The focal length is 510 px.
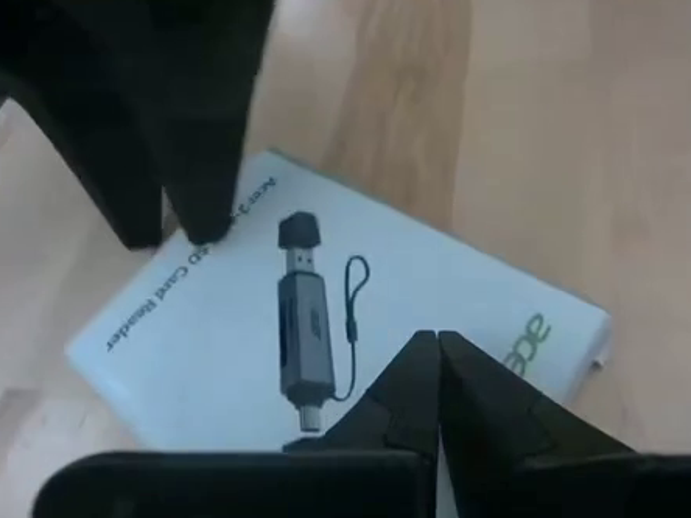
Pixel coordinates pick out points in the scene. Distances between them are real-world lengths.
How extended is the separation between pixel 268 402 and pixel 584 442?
0.084 m

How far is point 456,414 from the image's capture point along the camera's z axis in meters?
0.083

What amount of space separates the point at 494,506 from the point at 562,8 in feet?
0.604

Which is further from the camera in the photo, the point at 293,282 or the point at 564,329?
the point at 293,282

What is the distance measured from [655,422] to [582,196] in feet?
0.209

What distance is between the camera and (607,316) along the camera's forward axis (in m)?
0.112

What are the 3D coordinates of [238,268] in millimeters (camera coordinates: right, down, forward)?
(-31, 3, 151)

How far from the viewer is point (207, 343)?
0.461 ft

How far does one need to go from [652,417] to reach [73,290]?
0.179 metres

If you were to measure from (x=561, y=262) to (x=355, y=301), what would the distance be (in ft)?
0.182

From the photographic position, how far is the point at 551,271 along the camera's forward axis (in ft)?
0.425

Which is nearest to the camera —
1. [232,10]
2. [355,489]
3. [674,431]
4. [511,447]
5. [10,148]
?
[355,489]

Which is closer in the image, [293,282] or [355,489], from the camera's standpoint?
[355,489]

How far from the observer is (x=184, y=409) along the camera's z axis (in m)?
0.133

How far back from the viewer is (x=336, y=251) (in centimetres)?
14.3

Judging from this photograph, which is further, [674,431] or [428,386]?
[674,431]

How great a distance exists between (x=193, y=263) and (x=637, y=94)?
14.7 centimetres

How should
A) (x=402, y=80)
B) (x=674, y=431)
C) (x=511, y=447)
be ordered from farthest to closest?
1. (x=402, y=80)
2. (x=674, y=431)
3. (x=511, y=447)

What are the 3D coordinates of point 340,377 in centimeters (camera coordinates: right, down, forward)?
(-0.1, 2.9, 12.3)

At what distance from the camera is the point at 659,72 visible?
154mm

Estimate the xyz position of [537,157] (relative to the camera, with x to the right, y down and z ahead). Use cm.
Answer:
(5.9, -3.1, 15.0)

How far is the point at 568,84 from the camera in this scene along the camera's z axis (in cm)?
16.2

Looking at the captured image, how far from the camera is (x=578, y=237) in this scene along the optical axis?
13.2 centimetres
